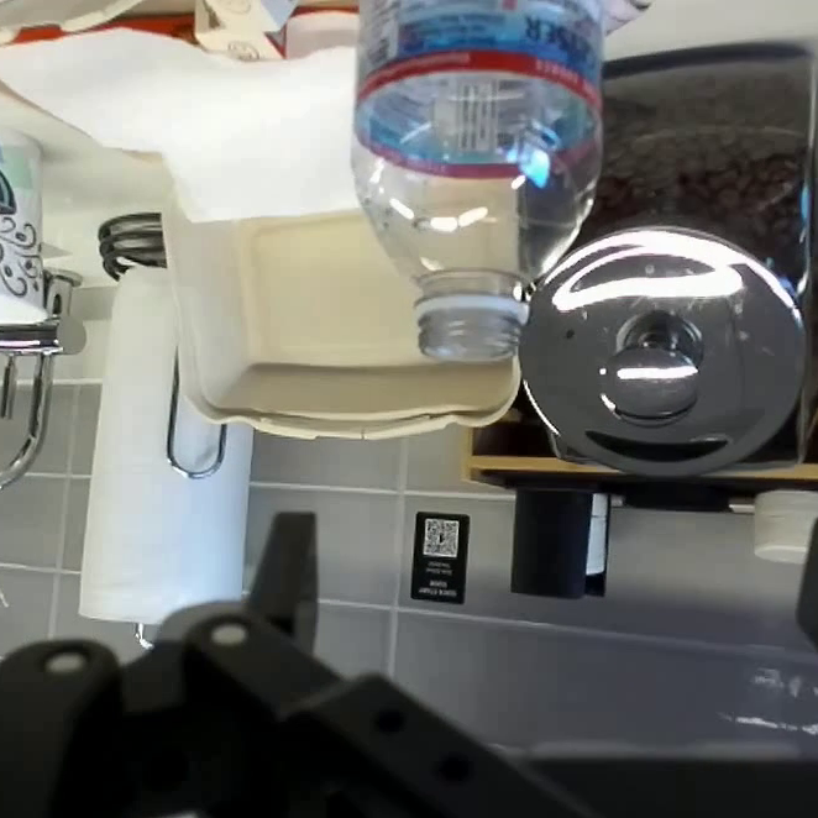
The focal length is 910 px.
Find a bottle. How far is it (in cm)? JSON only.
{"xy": [475, 121], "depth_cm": 20.4}
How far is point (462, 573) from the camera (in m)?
0.76
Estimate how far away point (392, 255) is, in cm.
22.9
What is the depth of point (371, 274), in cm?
53.2
